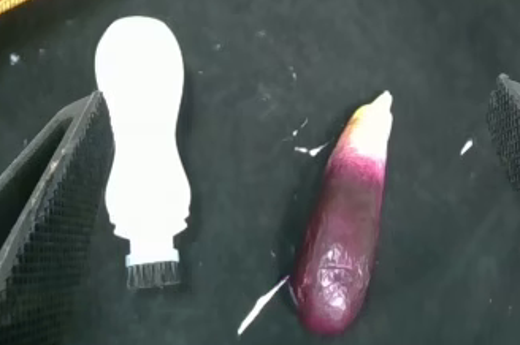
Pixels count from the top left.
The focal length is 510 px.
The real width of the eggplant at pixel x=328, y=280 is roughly 4 cm.
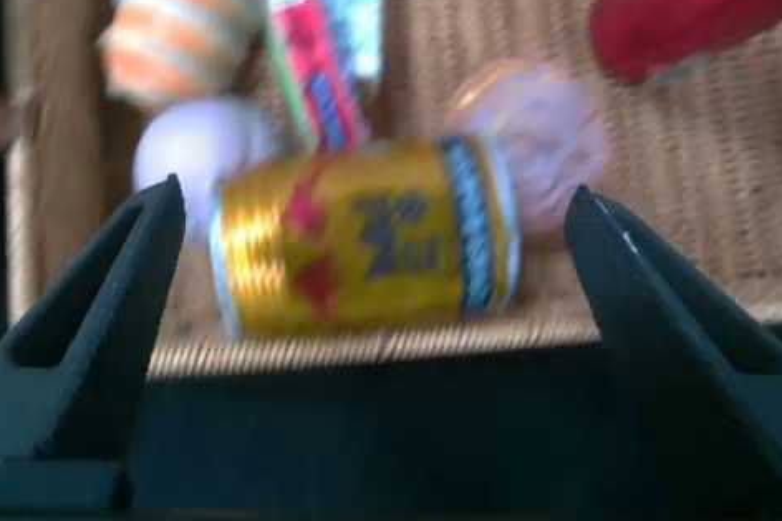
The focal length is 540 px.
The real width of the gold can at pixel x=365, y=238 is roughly 6 cm.
